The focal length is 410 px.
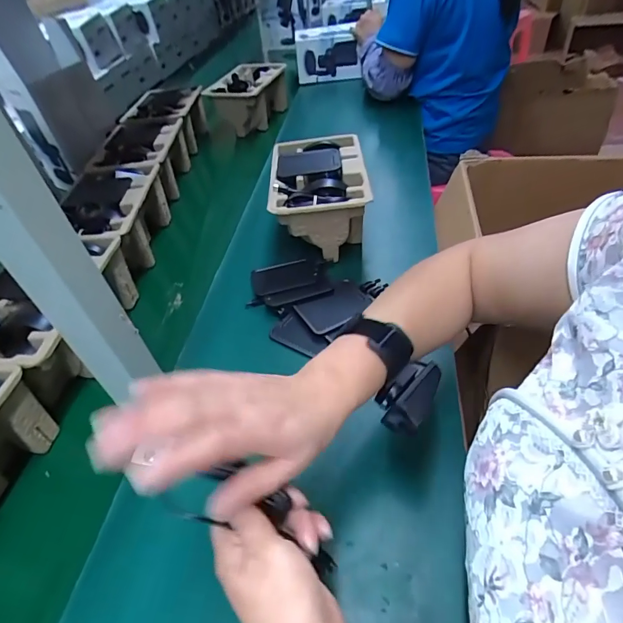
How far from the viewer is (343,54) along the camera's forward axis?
1.202 m

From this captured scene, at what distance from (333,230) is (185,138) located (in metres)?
0.542

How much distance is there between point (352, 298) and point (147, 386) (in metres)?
0.346

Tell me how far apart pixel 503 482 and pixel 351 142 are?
1.899ft

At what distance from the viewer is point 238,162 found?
3.636 feet

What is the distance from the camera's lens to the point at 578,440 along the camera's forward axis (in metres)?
0.204

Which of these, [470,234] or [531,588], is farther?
[470,234]

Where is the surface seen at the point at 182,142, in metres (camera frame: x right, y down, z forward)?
(-0.286, -0.374, 0.916)

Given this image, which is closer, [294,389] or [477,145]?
[294,389]

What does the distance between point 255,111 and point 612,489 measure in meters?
1.033

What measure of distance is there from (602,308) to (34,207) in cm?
34.8

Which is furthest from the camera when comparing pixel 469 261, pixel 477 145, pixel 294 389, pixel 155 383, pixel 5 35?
pixel 477 145

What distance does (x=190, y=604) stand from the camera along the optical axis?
0.394m

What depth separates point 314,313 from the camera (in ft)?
1.796

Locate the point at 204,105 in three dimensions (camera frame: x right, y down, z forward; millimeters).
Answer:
(-271, -523, 1047)

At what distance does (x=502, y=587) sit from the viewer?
20.3 cm

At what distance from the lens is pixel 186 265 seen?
86.0 cm

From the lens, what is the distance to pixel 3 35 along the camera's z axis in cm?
88.1

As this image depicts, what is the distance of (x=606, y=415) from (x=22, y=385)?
50.5 cm

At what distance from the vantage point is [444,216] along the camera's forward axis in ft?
2.457

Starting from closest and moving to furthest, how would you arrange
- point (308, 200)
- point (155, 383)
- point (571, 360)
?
point (571, 360) → point (155, 383) → point (308, 200)

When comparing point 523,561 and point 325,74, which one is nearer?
point 523,561

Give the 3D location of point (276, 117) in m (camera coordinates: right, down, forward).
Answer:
(-0.094, -0.522, 1.111)
